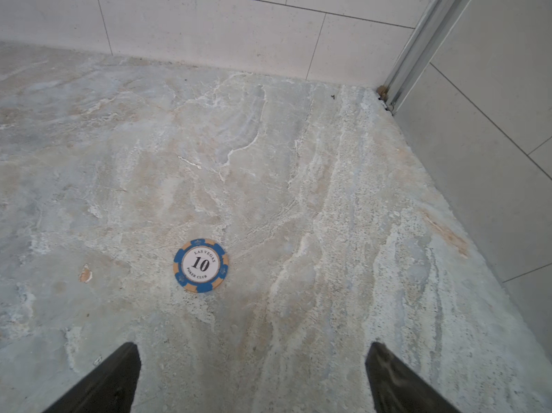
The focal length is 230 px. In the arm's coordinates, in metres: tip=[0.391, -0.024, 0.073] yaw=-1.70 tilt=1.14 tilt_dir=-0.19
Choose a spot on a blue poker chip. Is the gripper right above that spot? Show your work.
Blue poker chip: pixel (200, 265)
Going straight down, the gripper lands at: (231, 379)
Offset right in the image ≈ -0.025 m
Offset up in the image ≈ 0.066 m
Image right, in the arm's axes = (cos(yaw), sin(yaw)) = (cos(-1.70), sin(-1.70)) = (-0.129, -0.992)
Image up, in the arm's axes = (-sin(yaw), cos(yaw)) = (0.992, -0.129)
Move = offset right × image right + offset up × image up = -0.025 × (-0.129, -0.992) + 0.066 × (0.992, -0.129) = (0.069, 0.016) m
New position = tip + move = (0.391, -0.024) + (0.069, 0.016) = (0.460, -0.008) m
Length of the move = √(0.069² + 0.016²) = 0.071 m
Lined up (within 0.02 m)? 0.071 ≥ 0.02, so no
